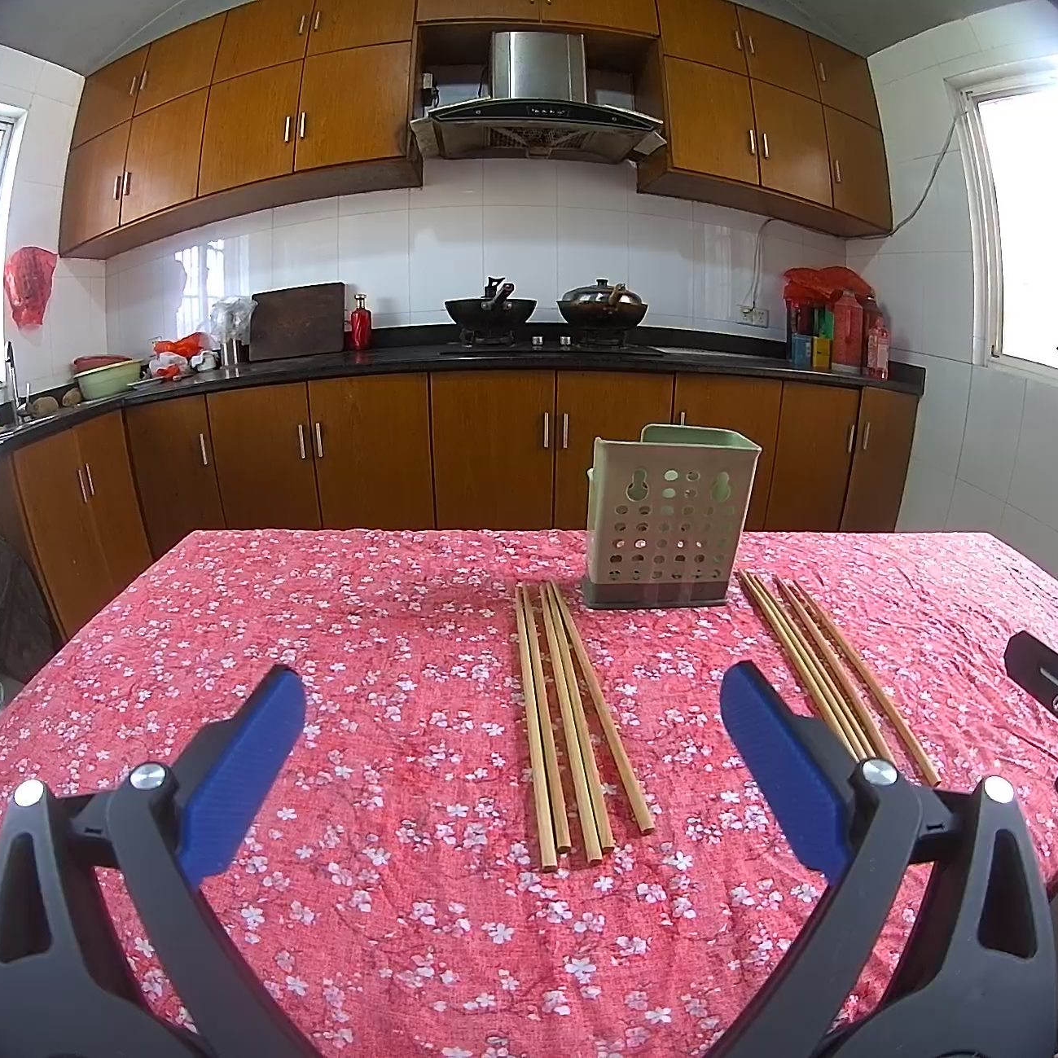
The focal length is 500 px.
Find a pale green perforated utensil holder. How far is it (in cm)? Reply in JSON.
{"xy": [669, 525], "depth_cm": 38.5}
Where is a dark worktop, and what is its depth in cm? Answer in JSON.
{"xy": [397, 358], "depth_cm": 147.2}
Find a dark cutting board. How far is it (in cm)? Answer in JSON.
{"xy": [296, 322], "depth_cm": 175.5}
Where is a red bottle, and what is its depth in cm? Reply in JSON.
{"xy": [360, 322], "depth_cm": 176.7}
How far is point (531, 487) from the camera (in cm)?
157.9
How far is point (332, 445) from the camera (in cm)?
147.0
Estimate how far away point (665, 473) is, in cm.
36.4
